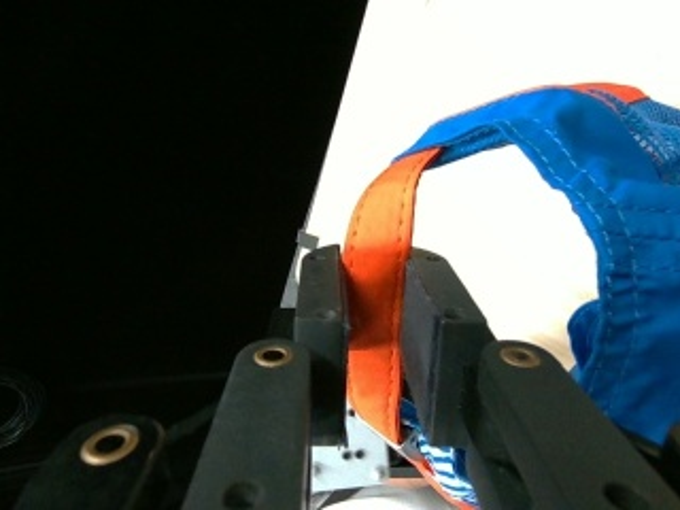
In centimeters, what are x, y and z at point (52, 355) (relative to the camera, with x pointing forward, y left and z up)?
(122.6, 77.8, -27.3)

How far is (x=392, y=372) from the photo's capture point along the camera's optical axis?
0.117m

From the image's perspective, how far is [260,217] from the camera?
138.3 cm

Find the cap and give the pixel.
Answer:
[666,277]

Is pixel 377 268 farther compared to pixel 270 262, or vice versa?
pixel 270 262

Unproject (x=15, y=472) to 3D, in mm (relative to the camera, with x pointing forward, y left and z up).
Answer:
(1141, 818, -551)

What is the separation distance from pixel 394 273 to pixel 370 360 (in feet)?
0.081

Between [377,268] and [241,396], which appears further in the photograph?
[377,268]

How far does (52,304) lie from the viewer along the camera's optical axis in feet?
3.827

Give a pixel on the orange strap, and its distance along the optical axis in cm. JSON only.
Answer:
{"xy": [381, 287], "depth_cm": 11.2}

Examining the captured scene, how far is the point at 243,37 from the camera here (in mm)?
1134

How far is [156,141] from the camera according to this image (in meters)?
1.125

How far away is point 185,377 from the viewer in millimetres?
1496

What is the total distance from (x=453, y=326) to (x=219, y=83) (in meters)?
1.204

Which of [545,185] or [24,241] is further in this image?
[24,241]

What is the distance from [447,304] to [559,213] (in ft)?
1.088

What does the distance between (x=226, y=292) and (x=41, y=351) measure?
516 mm

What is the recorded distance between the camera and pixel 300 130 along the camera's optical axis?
1325 millimetres

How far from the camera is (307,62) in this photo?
1251 mm
